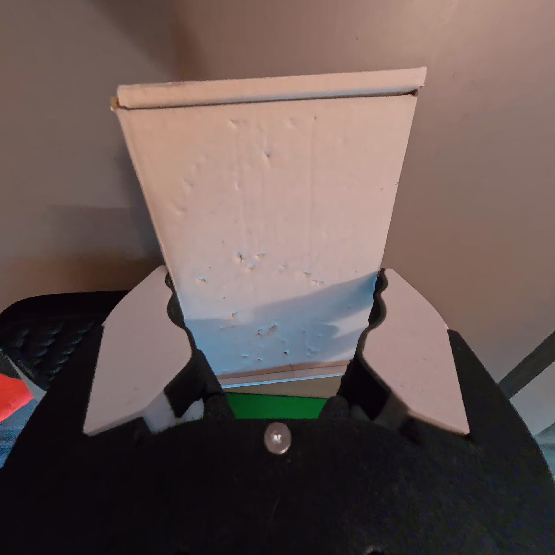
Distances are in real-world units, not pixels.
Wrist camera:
> Say how far point 245,276 is from point 354,365. No need to be exact.
6 cm.
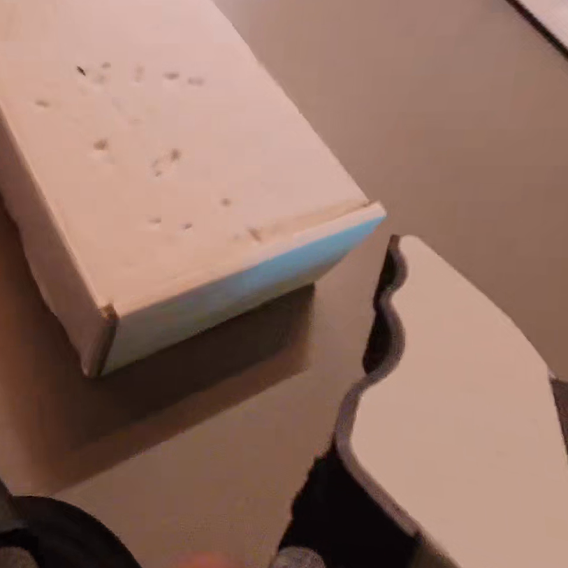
> Say how far point 30,91 is from point 61,501. No need to be exact.
14 cm.
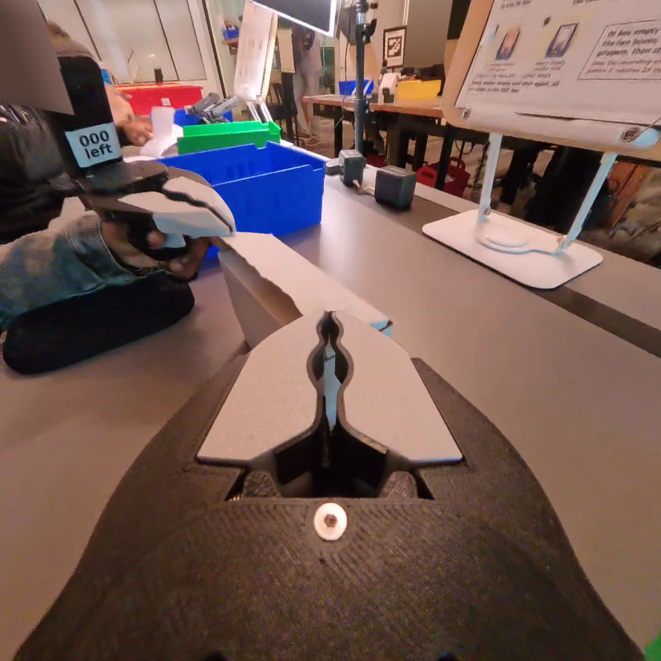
> Say how far point 275,302 is from point 121,457. No need to be exact.
18 cm.
